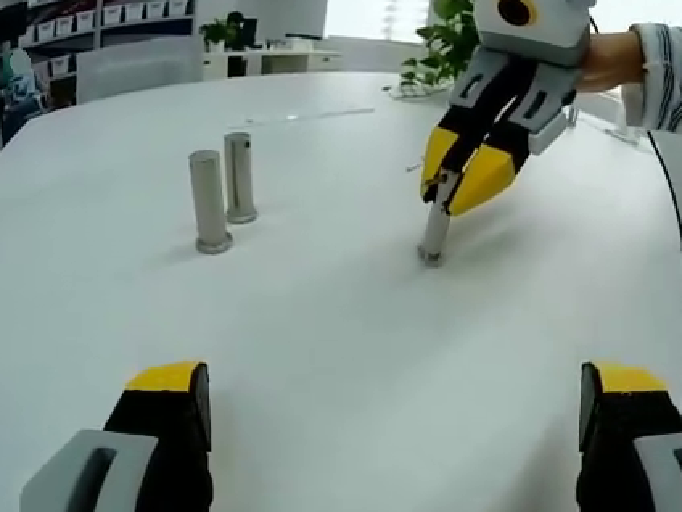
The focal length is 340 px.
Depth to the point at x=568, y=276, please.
Approximately 0.214 meters.
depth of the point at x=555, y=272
I'd estimate 0.217 meters.
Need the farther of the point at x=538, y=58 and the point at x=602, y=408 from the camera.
Looks like the point at x=538, y=58.
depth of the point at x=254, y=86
Its depth is about 0.797 meters.
